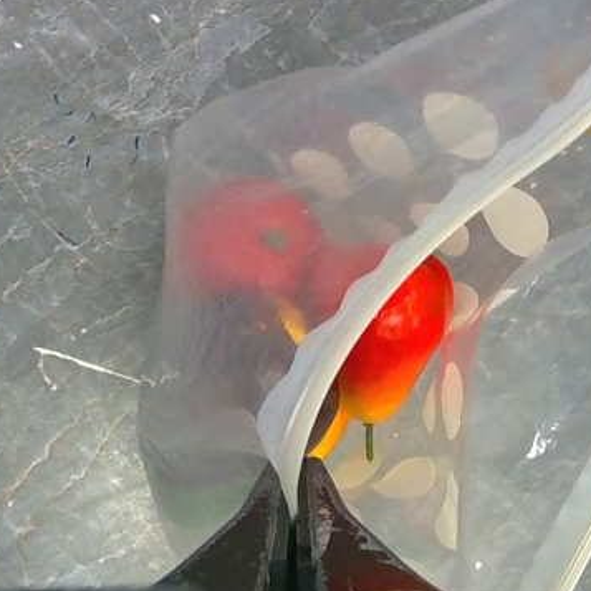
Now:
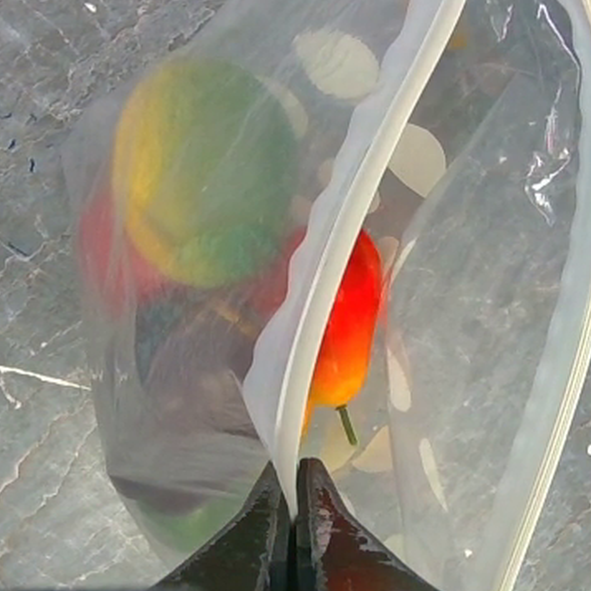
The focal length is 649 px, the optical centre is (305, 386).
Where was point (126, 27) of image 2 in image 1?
[187, 38]
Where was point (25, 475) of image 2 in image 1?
[55, 456]
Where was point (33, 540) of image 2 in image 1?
[57, 519]
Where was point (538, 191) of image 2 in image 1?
moved
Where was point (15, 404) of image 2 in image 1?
[52, 386]
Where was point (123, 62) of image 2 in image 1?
[181, 70]
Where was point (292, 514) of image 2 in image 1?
on the gripper
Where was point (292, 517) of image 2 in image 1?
on the gripper
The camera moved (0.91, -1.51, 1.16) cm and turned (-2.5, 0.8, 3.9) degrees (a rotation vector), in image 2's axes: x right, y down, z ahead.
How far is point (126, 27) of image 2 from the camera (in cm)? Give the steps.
In image 1: (187, 38)
Lens distortion: small
Without the rotation = (187, 38) rotated by (2.5, -0.8, -3.9) degrees = (150, 9)
Parallax in x = 150 - 126 = 24 px
Pixels from centre = 150 - 305 = -155 px
Depth = (focal length * move right - pixels from centre * move ahead) / parallax = (649 * 0.91 - (-155) * 1.16) / 24 = (590.59 - (-179.8)) / 24 = 770.39 / 24 = 32.1 cm
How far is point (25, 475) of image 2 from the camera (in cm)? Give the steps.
In image 1: (55, 456)
Lens distortion: small
Without the rotation = (55, 456) rotated by (2.5, -0.8, -3.9) degrees = (50, 445)
Parallax in y = 445 - 475 = -30 px
Pixels from centre = 445 - 386 = 59 px
Depth = (focal length * move down - pixels from centre * move ahead) / parallax = (649 * (-1.51) - 59 * 1.16) / (-30) = (-979.99 - 68.44) / (-30) = -1048.43 / (-30) = 34.9 cm
